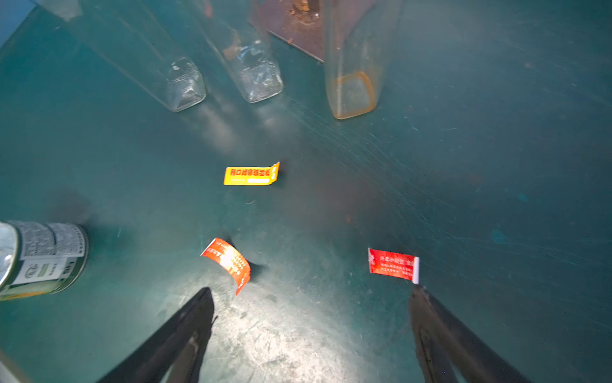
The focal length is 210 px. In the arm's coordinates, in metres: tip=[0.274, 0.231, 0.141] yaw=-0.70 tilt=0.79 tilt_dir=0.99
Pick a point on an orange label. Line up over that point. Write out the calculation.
Orange label: at (220, 250)
Where the gripper would land: (322, 276)
Offset right in the picture ≈ -0.111 m
Offset up in the picture ≈ 0.023 m
Picture right, in the arm's axes = (cos(yaw), sin(yaw)) = (cos(-0.70), sin(-0.70)) = (0.765, -0.644)
Picture up, in the arm's axes = (-sin(yaw), cos(yaw)) = (0.644, 0.765)
Move = offset right * picture right + offset up * picture up = -0.111 * (0.765, -0.644) + 0.023 * (0.644, 0.765) = (-0.070, 0.089) m
Goal = tip + move = (0.274, 0.231) + (-0.070, 0.089) = (0.204, 0.320) m
Length of the move = sqrt((-0.070)^2 + 0.089^2) = 0.113 m
Lined up before moving (within 0.02 m)? 0.113 >= 0.02, so no
